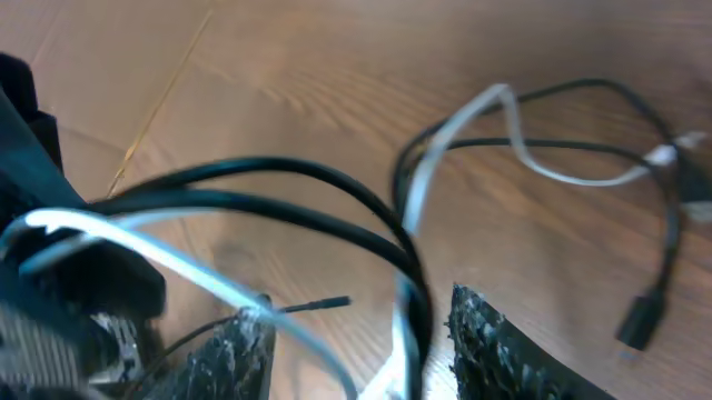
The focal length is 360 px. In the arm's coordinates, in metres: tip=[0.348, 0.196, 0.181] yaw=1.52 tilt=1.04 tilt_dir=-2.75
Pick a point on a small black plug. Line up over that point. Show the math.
Small black plug: at (643, 317)
Going straight down, the gripper lands at: (525, 360)
Offset right in the image ≈ 0.067 m
Offset up in the image ≈ 0.021 m
Image right, in the arm's axes = (cos(yaw), sin(yaw)) = (cos(1.52), sin(1.52)) = (0.051, 0.999)
Image up, in the arm's axes = (-sin(yaw), cos(yaw)) = (-0.999, 0.051)
Move = offset right × image right + offset up × image up = 0.067 × (0.051, 0.999) + 0.021 × (-0.999, 0.051) = (-0.018, 0.068) m
Target = tip + move = (0.348, 0.196) + (-0.018, 0.068) = (0.330, 0.264) m
Length of the move = √((-0.018)² + 0.068²) = 0.070 m
Lined up already (within 0.02 m)? 0.070 ≥ 0.02, so no
